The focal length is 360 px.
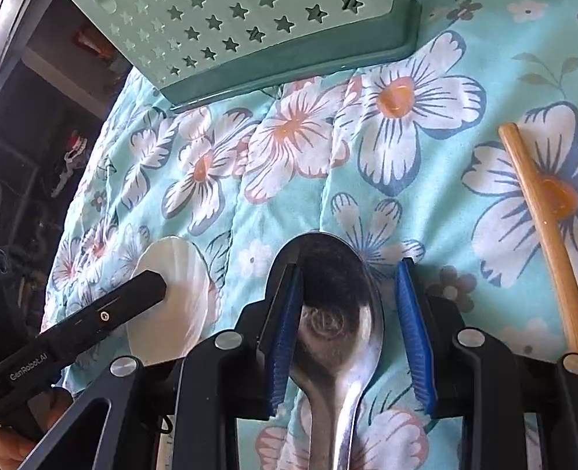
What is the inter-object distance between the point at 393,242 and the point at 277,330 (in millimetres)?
53

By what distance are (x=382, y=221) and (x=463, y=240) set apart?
0.100 feet

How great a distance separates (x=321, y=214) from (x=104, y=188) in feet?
0.738

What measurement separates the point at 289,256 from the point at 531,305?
0.271 feet

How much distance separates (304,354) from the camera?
125 millimetres

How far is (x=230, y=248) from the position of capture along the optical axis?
0.555 ft

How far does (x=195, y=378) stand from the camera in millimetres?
73

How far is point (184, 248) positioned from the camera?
0.624ft

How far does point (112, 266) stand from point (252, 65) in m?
0.164

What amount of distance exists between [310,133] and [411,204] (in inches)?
2.38

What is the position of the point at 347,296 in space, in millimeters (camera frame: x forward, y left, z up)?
(119, -19, -21)

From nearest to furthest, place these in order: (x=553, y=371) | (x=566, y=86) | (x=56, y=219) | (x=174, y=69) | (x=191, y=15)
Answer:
(x=553, y=371) < (x=566, y=86) < (x=191, y=15) < (x=174, y=69) < (x=56, y=219)

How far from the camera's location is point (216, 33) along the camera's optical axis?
172 millimetres

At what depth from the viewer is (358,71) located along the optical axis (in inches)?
6.04

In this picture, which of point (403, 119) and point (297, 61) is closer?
point (403, 119)

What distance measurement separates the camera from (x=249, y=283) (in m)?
0.154

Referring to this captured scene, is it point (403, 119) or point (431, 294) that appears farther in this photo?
point (403, 119)

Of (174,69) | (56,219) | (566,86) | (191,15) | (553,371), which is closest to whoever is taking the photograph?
(553,371)

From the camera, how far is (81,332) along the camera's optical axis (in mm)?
163

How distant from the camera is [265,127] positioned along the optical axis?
176 mm

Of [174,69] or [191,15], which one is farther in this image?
[174,69]

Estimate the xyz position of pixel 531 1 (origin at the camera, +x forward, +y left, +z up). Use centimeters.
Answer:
(10.2, -10.2, 9.9)

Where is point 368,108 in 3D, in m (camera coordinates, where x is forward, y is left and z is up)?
(0.138, -0.032, 0.052)
